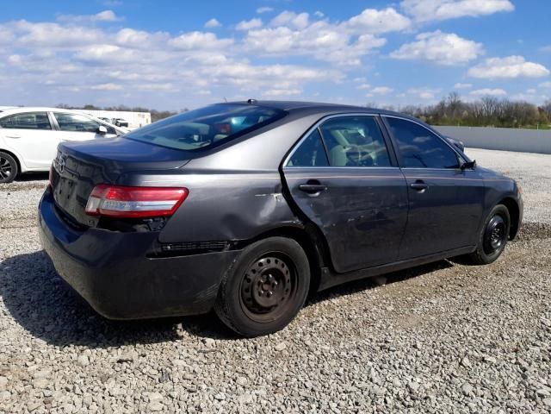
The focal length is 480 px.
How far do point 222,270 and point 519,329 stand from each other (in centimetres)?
237

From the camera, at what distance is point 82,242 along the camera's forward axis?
2936mm

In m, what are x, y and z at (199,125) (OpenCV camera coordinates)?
(-0.60, -0.64, 3.81)

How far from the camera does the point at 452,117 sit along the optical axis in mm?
47500

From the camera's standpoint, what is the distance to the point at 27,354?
298 cm

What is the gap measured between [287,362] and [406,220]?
1649mm

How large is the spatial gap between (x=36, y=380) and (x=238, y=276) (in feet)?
4.26

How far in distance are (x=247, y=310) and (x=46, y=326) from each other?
1400mm

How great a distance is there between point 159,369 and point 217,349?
416 mm

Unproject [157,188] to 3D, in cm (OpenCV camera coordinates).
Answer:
(-69, -11, 284)

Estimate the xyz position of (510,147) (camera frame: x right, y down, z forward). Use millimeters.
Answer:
(14990, -3823, 30906)

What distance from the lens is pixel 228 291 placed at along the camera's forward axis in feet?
10.3

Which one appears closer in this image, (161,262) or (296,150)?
(161,262)

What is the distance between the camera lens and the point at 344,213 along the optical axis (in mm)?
3586

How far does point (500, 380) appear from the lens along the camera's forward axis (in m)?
2.99

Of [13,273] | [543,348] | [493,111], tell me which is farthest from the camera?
[493,111]

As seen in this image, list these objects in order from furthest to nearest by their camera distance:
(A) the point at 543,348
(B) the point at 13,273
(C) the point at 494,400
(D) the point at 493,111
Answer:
(D) the point at 493,111 > (B) the point at 13,273 > (A) the point at 543,348 > (C) the point at 494,400

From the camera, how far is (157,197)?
2.83 meters

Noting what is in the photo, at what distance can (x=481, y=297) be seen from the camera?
4328 mm

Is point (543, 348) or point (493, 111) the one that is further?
point (493, 111)

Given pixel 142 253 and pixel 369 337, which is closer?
pixel 142 253

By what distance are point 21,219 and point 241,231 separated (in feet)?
15.6

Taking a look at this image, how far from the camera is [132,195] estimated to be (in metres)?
2.81
